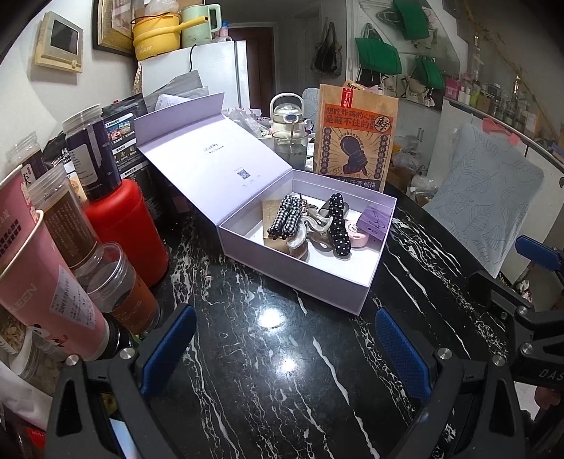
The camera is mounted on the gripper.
Query: What is the true 3D distance from the spot at pixel x=294, y=340 to the little purple card box at x=373, y=220, in mm? Tell me briefly.
Result: About 222 mm.
Query: The light purple box at x=332, y=286 or the little purple card box at x=373, y=220, which one's closer? Tell me briefly.
Result: Going with the light purple box.
Query: Can you measure the black-and-white checked hair clip at x=287, y=216 to the red bottle at x=128, y=227, in mm? Tell me briefly.
Result: About 221 mm.
Query: Based on this photo, what's the distance between the spot at pixel x=421, y=274 and the brown paper bag at x=355, y=141, in mm? Tell me briefly.
Result: Somewhere around 269 mm.
Query: Estimate how far from the lens the red bottle at x=128, y=227 is. (in mm) Tell me briefly.
Result: About 235 mm from the camera.
Query: depth from camera for the black-and-white checked hair clip at x=287, y=216
(in mm) Tell me briefly.
Result: Around 325 mm.
Query: How far from the camera would you say the brown paper bag at x=355, y=141 is, in mm? Tell me briefly.
Result: Maybe 391 mm.
